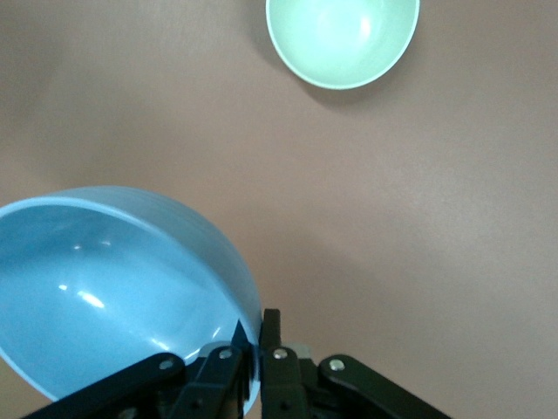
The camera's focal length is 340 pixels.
Tell me the distance from the camera to the blue bowl near (114,279). (Unit: m)

0.178 m

Estimate, in the real 3D scene, the distance from pixel (451,256) to the blue bowl near (114,279). (Unit: m)

0.381 m

Could you figure out which of pixel (413,117) and pixel (504,364) is farther away?

pixel (504,364)

How far off is pixel (451,256) from whoever took this picture? (Unit: m)

0.415 m

Which one is closer up, pixel (180,306) or pixel (474,385)?

pixel (180,306)

Camera distance of pixel (520,67)? (Unit: m)

0.356 m

Is pixel (215,106) at less than 0.17 m from the camera? Reply YES or NO.

NO

what's the real distance pixel (413,117) to pixel (180,306)
(Unit: m)

0.316 m

